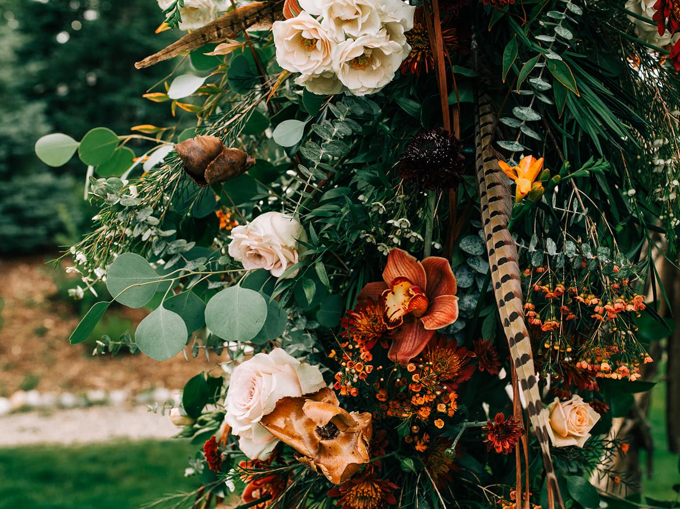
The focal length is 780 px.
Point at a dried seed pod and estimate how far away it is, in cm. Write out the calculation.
Position in the image: (211, 160)
Edges: (176, 152), (250, 167)
Span in the image = sqrt((250 - 176)^2 + (167 - 152)^2) = 76 px
Real span: about 7.2 cm
Distance = focal length * real span / span in the image = 780 * 7.2 / 76 = 73.9 cm
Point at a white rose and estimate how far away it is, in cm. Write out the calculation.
Position in the image: (265, 396)
Edges: (239, 447), (291, 356)
Span in the image = sqrt((291 - 239)^2 + (447 - 356)^2) = 105 px
Real span: about 10.1 cm
Distance = focal length * real span / span in the image = 780 * 10.1 / 105 = 75.0 cm
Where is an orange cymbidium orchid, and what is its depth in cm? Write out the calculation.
Position in the image: (414, 300)
Edges: (408, 362), (417, 260)
Span in the image = sqrt((417 - 408)^2 + (362 - 260)^2) = 102 px
Real span: about 9.5 cm
Distance = focal length * real span / span in the image = 780 * 9.5 / 102 = 72.6 cm
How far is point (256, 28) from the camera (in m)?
0.811
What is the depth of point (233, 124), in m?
0.818
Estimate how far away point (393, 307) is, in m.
0.728
